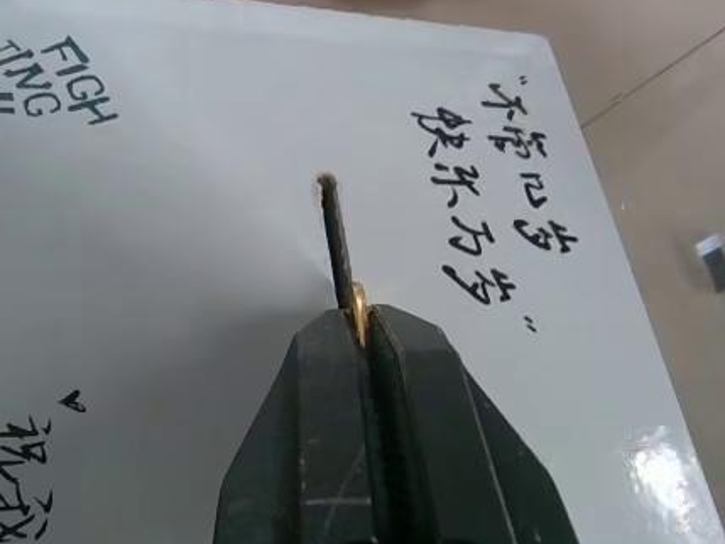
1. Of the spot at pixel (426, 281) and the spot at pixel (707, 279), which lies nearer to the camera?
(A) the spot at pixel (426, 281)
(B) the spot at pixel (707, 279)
(A) the spot at pixel (426, 281)
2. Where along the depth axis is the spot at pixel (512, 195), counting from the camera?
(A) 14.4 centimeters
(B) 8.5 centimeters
(A) 14.4 centimeters
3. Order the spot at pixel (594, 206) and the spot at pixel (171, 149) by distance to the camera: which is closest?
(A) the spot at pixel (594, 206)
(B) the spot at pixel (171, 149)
(B) the spot at pixel (171, 149)
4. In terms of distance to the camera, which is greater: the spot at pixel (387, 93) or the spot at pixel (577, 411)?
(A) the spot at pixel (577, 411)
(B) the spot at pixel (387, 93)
(B) the spot at pixel (387, 93)
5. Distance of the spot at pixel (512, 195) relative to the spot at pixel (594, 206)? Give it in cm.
2.0 centimeters
